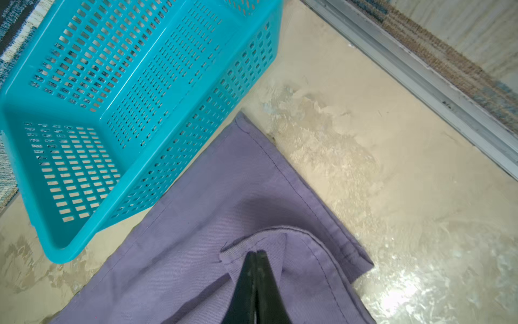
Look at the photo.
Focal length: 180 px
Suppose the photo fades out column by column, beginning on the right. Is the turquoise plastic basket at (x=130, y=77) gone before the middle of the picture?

no

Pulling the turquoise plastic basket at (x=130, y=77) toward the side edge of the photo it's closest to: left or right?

left

